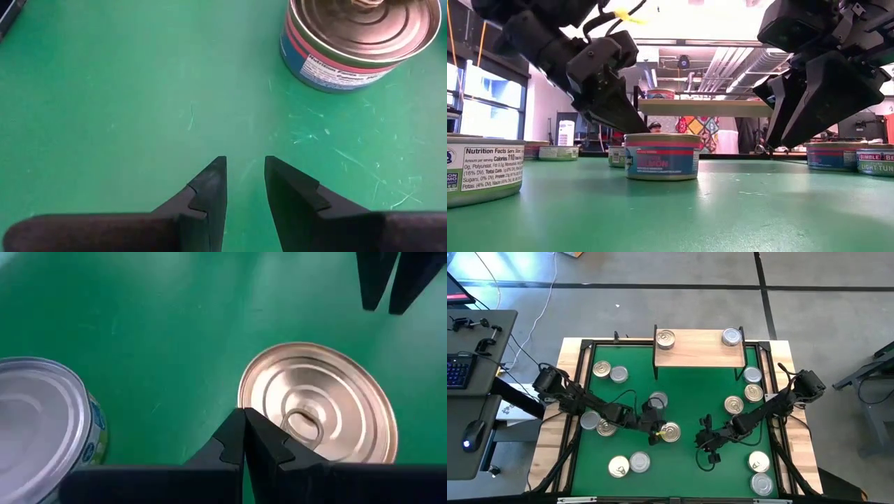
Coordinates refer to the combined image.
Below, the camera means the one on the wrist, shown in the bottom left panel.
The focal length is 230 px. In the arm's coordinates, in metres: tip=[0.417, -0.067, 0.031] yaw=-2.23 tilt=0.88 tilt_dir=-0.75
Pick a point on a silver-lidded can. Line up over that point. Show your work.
Silver-lidded can: pixel (42, 424)
Going straight down, the gripper lands at: (235, 440)
Error right in the image ≈ -0.096 m
Error up in the image ≈ -0.004 m
Image right, in the arm's axes = (cos(yaw), sin(yaw)) = (cos(-2.23), sin(-2.23)) = (-0.612, -0.790)
Image up, in the arm's axes = (-sin(yaw), cos(yaw)) = (0.790, -0.612)
Move = error right * image right + error up * image up = -0.096 * (-0.612, -0.790) + (-0.004) * (0.790, -0.612) = (0.056, 0.078) m
Goal = tip + move = (0.417, -0.067) + (0.056, 0.078) = (0.473, 0.011) m
Distance to move = sqrt(0.056^2 + 0.078^2) = 0.096 m
Lined up already (within 0.02 m)? 0.096 >= 0.02, so no
